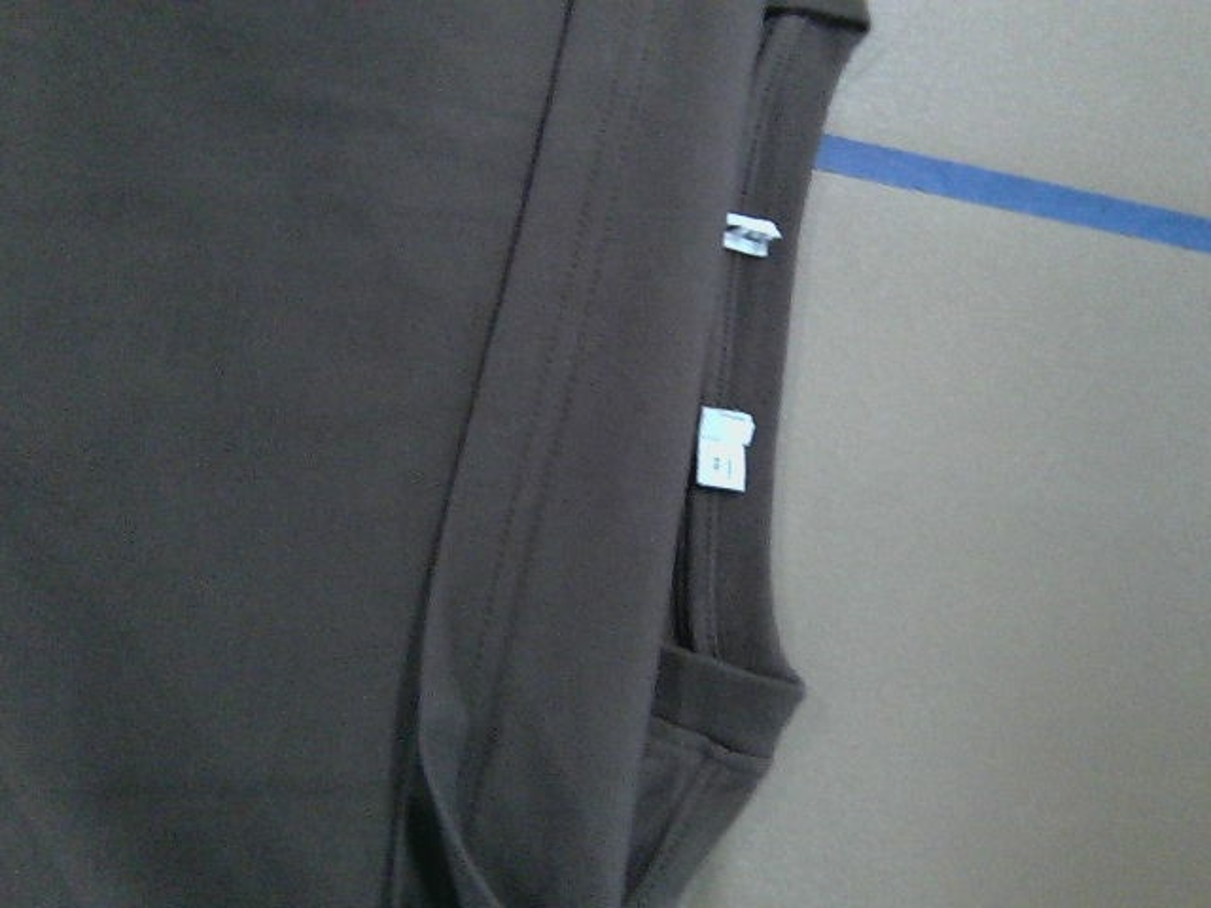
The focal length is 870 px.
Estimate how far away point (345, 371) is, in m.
0.199
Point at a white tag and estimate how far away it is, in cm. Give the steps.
Pixel: (725, 430)
Edge pixels: (718, 486), (728, 411)
Size in the image = sqrt((728 - 718)**2 + (486 - 411)**2) = 76 px
Real size ~ 1.8 cm
Distance = focal length * real size / size in the image = 870 * 1.8 / 76 = 20.6 cm
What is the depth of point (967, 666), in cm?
21.9
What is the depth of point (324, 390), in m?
0.198
